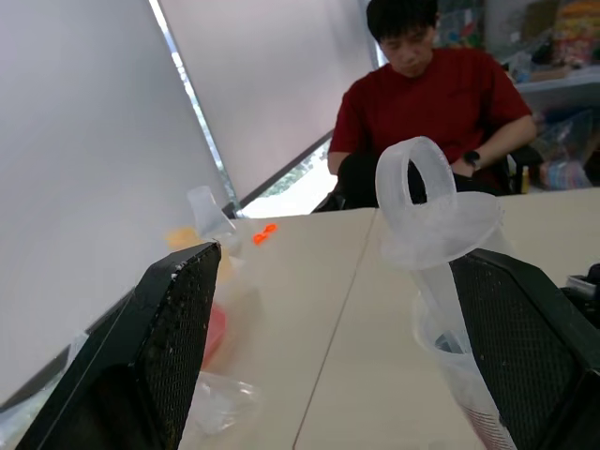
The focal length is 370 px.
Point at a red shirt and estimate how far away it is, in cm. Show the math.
Location: (463, 98)
Edges: (344, 95), (530, 112)
Size in pixels = sqrt((530 - 344)^2 + (112 - 95)^2) = 187 px
Physical size: about 56.4 cm
Depth = focal length * physical size / size in pixels = 370 * 56.4 / 187 = 111.6 cm
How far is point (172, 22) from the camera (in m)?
0.899
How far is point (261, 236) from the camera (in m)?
0.755
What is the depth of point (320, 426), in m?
0.367
